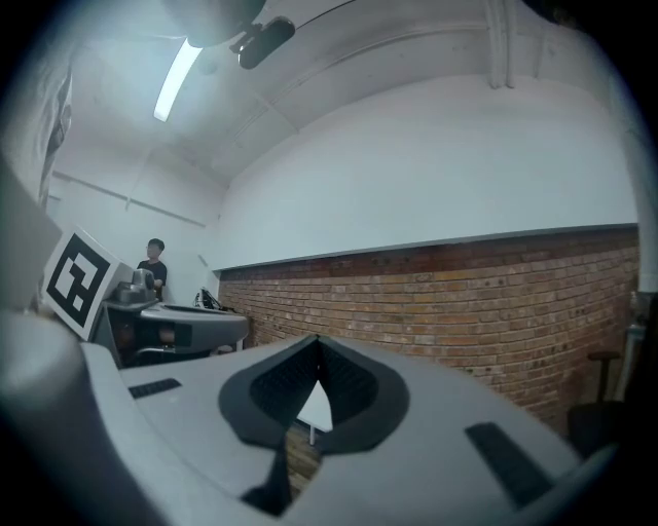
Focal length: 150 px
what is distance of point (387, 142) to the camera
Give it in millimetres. 918 millimetres
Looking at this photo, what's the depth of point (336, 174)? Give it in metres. 1.098 metres
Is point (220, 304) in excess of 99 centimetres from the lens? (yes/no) Yes
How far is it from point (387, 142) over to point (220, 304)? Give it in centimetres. 226.0 centimetres
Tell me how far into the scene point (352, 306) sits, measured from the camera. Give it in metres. 0.981 metres
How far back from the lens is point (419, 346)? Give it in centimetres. 70.9 centimetres
